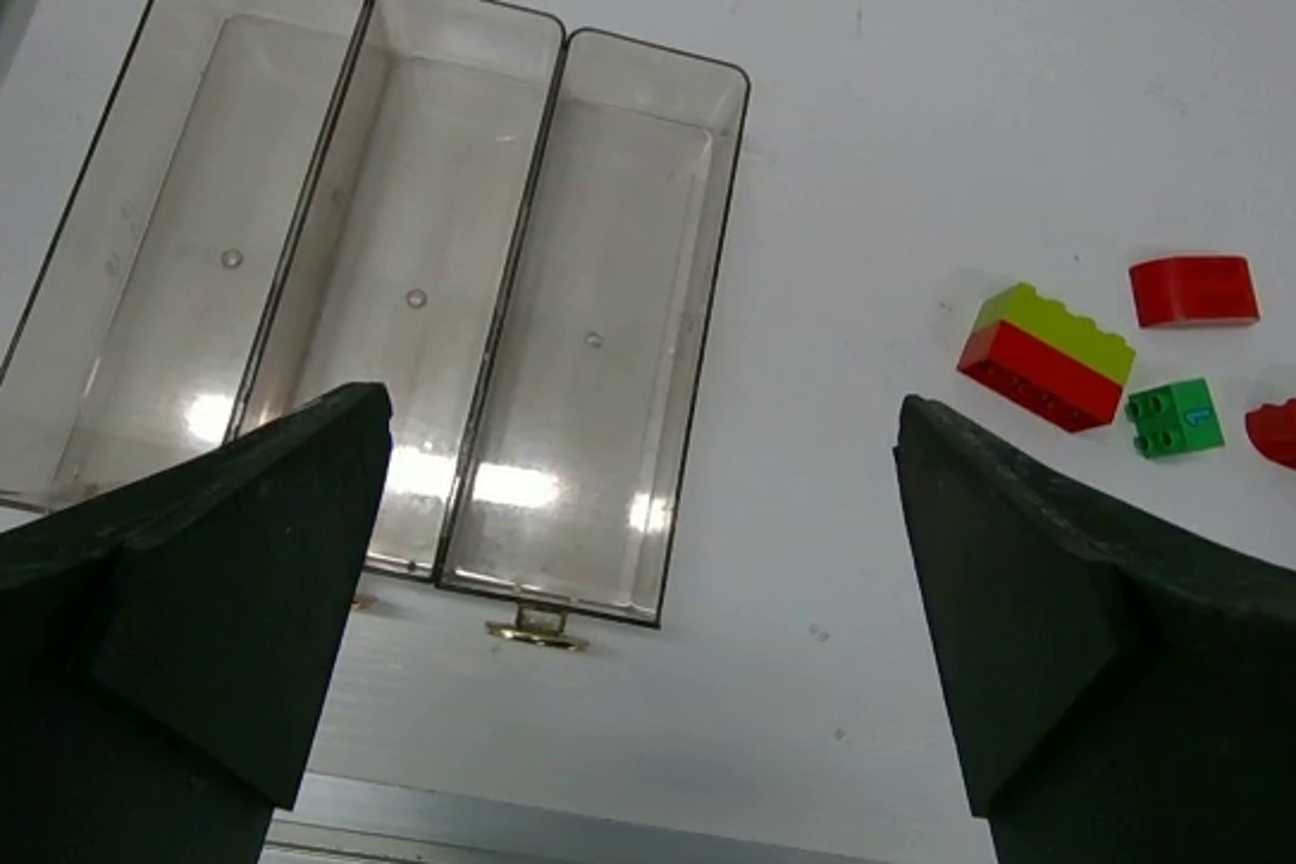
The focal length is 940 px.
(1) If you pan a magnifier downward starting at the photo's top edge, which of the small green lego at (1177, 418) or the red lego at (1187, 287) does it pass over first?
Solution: the red lego
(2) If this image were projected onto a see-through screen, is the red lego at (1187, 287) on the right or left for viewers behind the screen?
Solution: left
